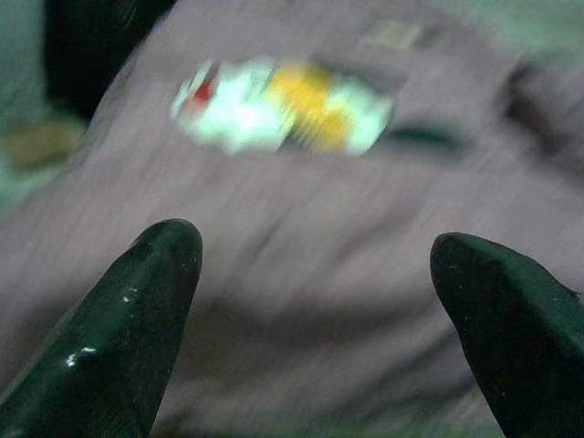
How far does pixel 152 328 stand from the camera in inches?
2.71

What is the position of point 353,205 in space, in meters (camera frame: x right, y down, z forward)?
(0.033, -0.007, 0.210)

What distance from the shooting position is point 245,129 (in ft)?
0.966

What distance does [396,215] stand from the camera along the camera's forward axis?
0.682 ft

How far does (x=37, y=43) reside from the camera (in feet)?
2.672

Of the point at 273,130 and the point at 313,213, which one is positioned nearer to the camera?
the point at 313,213

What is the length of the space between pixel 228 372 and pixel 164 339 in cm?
14.4

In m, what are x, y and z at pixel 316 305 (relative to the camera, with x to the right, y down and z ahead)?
(0.011, 0.044, 0.189)

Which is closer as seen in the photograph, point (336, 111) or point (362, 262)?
point (362, 262)

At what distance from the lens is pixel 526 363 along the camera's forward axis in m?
0.064

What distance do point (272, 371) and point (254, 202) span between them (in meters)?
0.094

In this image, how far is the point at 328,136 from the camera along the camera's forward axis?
305mm

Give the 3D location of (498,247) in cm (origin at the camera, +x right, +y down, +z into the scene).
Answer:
(4.5, 0.6, 8.2)

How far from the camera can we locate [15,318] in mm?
173

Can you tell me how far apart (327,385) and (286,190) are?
4.38 inches

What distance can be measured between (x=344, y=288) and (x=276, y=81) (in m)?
0.269

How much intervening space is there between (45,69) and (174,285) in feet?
3.790

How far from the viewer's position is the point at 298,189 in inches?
8.41

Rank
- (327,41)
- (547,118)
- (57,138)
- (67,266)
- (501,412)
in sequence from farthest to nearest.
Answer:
(57,138)
(327,41)
(547,118)
(67,266)
(501,412)

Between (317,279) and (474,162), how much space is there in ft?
0.605

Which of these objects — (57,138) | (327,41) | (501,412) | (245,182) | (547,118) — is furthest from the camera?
(57,138)

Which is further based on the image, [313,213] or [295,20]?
[295,20]

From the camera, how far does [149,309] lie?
0.219 ft
